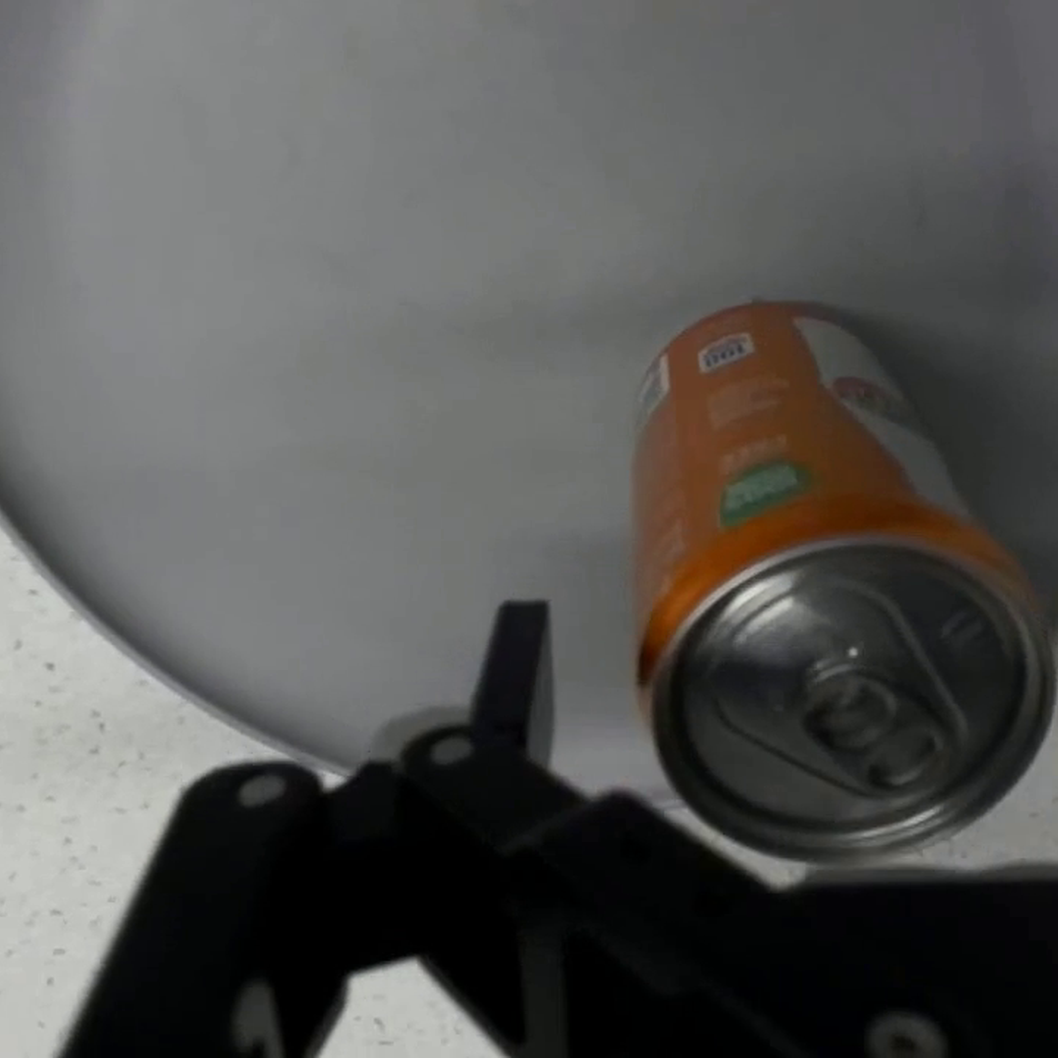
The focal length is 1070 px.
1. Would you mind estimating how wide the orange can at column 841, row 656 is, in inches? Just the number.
1.8
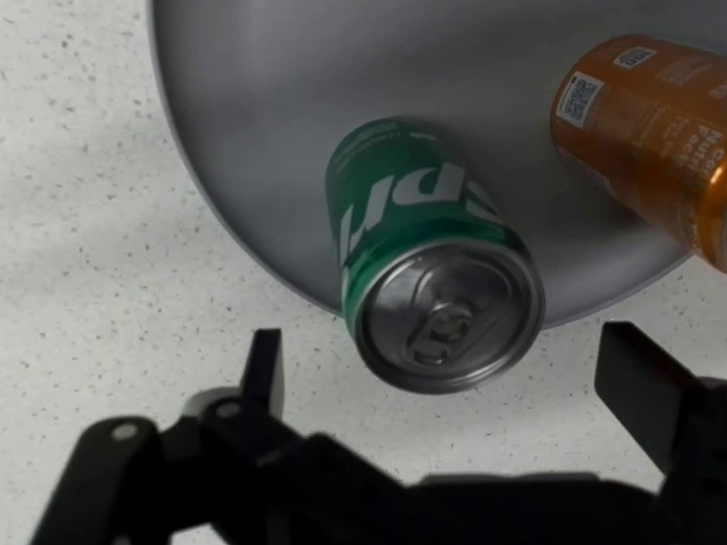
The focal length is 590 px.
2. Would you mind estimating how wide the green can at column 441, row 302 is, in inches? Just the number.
1.9
